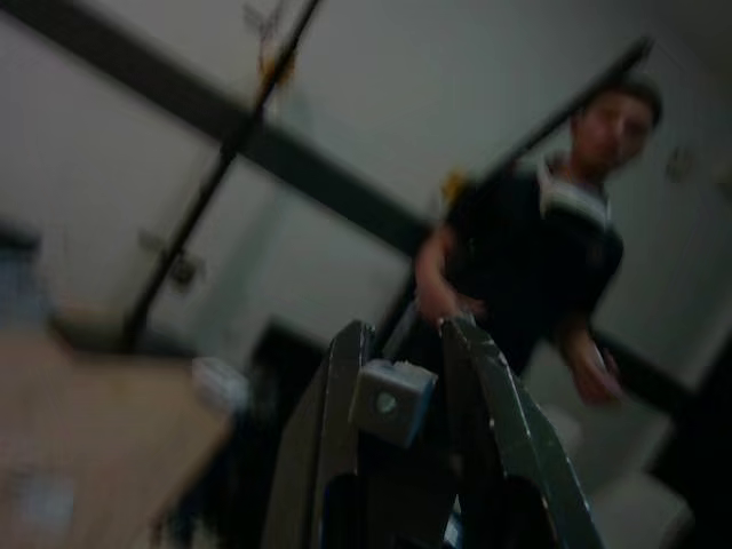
2 inches — is the spot at (539, 454) closer than that to the camera? True or false?
false
Camera distance of the spot at (516, 455)? (Unit: inches)
roughly 2.7 inches
For the spot at (644, 106) and the spot at (517, 439), how much farther from the camera is the first? (Unit: inches)
roughly 42.9 inches
depth of the spot at (352, 356)
(Unit: inches)
roughly 3.6 inches
Along the viewing direction, how far away is the spot at (500, 371)? (Unit: inches)
roughly 3.3 inches
need distance the spot at (644, 106) to the spot at (500, 371)
(Unit: inches)
roughly 52.7 inches
Does the spot at (37, 510) fall at a range of less than 5 inches from the camera? True or false?
false
